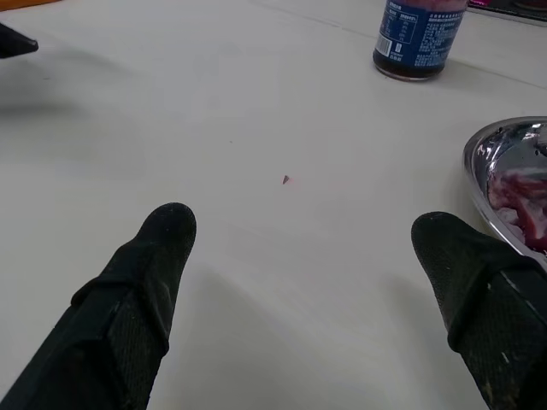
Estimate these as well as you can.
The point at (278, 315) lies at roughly 5.1 inches from the camera.
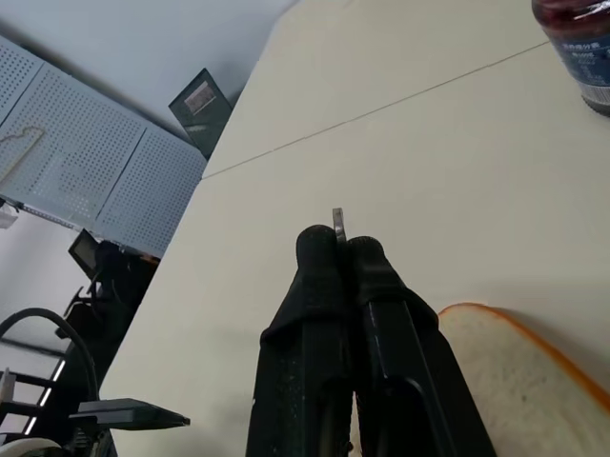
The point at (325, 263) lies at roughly 3.2 inches from the camera.
